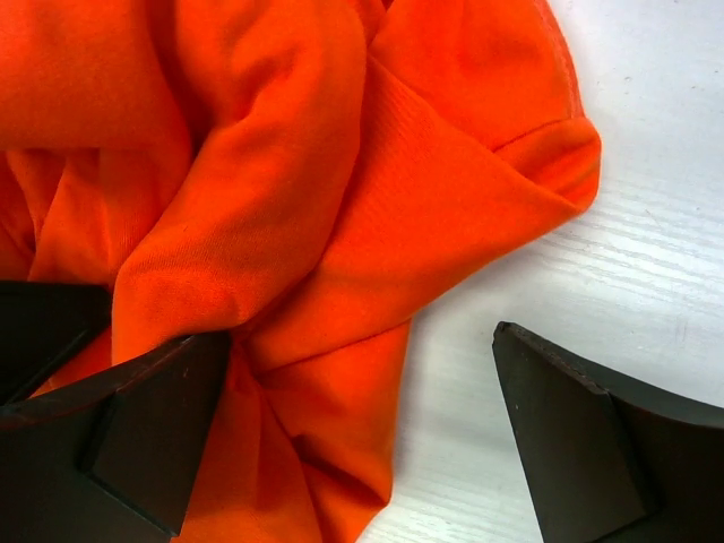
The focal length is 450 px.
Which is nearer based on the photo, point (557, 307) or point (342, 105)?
point (342, 105)

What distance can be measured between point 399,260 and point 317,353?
4.0 centimetres

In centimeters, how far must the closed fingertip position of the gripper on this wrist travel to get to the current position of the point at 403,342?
1.6

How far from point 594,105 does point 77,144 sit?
152mm

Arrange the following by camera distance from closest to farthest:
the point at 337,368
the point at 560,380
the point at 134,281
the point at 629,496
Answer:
the point at 629,496, the point at 560,380, the point at 134,281, the point at 337,368

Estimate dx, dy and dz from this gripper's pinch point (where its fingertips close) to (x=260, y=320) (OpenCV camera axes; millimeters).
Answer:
(-31, -5, -9)

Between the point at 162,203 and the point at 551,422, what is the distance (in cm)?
11.9

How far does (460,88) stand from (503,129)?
0.057ft

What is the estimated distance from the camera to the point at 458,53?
12.9 cm

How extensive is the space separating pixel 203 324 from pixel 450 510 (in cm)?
11.4

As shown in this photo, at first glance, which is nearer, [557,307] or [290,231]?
[290,231]

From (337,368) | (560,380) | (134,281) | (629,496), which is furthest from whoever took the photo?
(337,368)

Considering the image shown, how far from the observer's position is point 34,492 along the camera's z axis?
6.4cm

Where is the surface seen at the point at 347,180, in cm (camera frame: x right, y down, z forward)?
(-0.3, -2.5, 12.4)

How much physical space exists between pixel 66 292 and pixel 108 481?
0.261 feet

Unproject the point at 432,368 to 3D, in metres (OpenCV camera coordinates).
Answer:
(0.026, 0.035, 0.158)

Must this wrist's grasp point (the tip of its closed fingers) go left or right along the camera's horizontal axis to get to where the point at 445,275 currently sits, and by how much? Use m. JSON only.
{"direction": "right", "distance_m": 0.025}

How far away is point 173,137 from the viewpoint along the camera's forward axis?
0.121 meters

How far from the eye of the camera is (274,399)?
0.144 m

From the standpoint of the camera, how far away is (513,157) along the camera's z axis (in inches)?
4.93

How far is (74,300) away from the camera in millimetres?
140

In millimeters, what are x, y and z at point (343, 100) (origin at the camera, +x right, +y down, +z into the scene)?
(-4, -42, 110)

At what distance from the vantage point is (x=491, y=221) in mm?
123

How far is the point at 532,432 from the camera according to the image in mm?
114

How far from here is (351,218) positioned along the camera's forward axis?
12.8 centimetres

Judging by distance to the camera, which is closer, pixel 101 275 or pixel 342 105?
pixel 342 105

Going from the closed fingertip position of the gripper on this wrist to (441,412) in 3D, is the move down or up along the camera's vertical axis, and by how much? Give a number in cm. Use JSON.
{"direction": "down", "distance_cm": 3.0}
